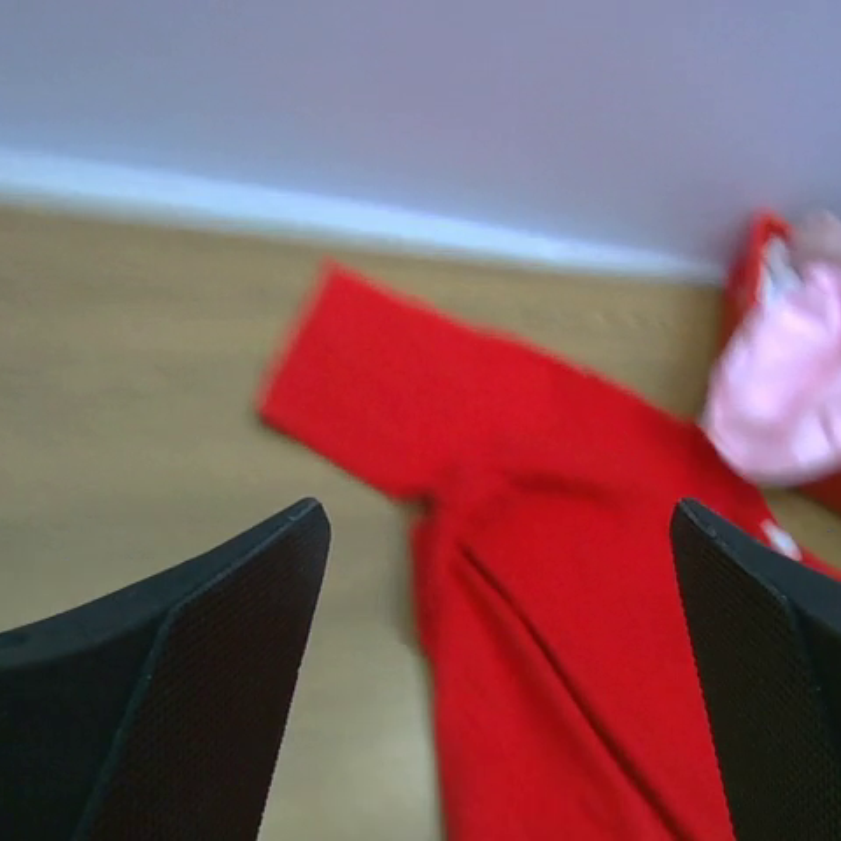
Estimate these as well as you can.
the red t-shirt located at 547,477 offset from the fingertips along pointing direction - 21.6 centimeters
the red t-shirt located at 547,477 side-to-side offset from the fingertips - Right 2.4 centimeters
